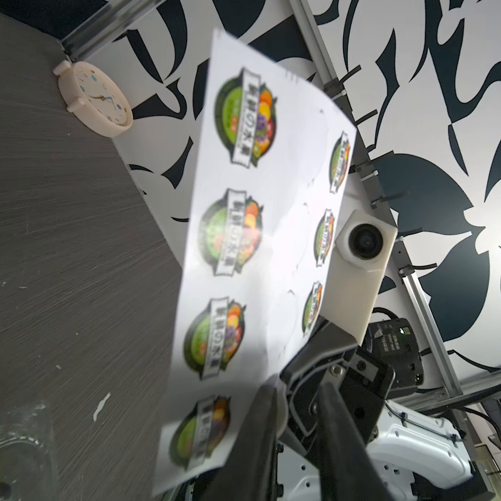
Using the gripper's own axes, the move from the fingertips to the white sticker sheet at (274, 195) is 1 centimeter to the left, 6 centimeters up and 2 centimeters forward.
